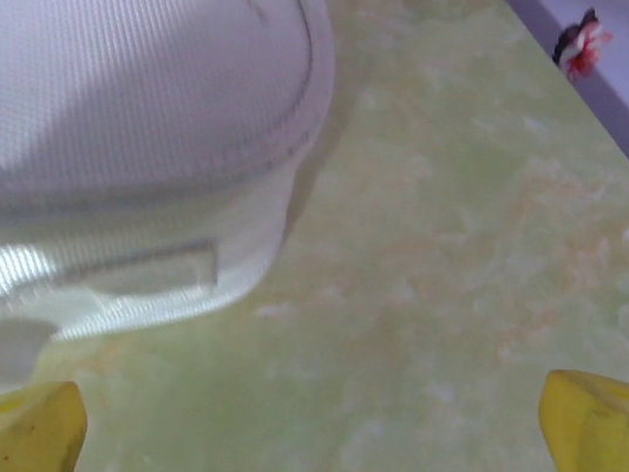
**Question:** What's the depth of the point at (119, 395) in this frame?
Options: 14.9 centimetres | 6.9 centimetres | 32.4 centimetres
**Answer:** 14.9 centimetres

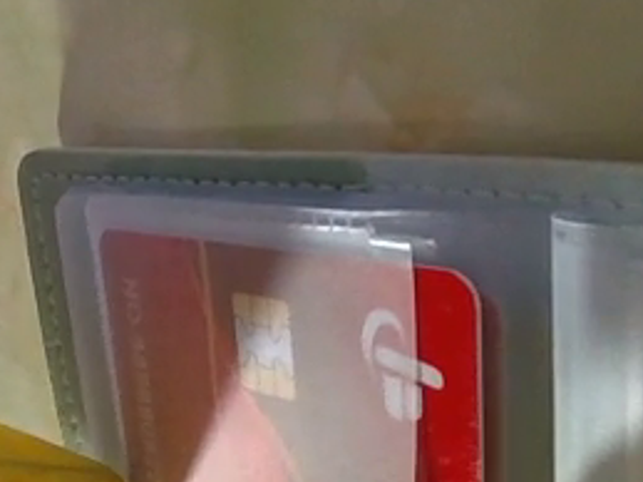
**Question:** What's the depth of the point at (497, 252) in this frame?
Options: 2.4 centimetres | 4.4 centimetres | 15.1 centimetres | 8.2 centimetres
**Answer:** 8.2 centimetres

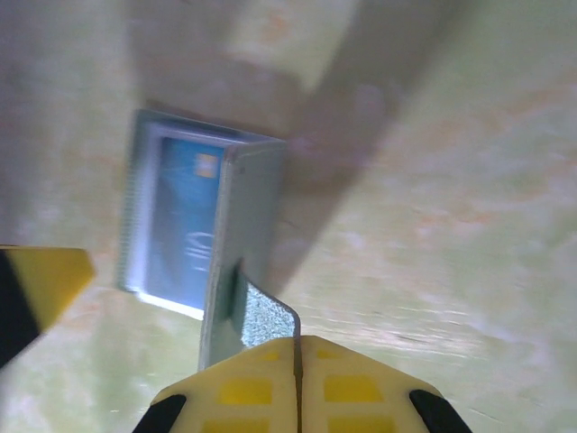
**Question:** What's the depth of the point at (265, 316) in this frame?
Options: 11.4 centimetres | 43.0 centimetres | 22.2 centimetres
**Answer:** 11.4 centimetres

